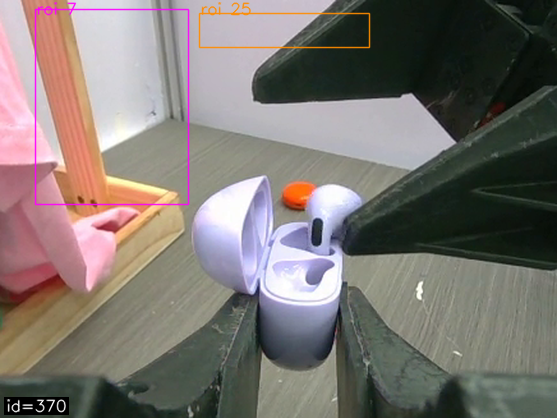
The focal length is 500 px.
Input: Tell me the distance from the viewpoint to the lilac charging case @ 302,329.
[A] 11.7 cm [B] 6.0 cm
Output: A
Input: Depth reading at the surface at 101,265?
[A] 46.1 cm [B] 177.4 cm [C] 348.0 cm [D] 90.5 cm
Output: A
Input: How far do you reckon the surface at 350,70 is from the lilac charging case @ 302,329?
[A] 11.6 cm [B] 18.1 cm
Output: A
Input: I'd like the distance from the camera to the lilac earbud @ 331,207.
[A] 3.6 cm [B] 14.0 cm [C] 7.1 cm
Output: B
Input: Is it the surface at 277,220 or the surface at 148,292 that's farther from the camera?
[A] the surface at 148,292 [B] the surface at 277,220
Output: B
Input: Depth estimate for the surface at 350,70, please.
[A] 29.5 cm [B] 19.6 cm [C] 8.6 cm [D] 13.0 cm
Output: B
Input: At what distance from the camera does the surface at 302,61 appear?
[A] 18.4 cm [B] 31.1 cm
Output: A
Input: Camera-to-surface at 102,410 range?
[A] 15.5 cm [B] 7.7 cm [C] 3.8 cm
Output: C
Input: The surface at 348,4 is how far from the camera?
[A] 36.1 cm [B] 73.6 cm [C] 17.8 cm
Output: C
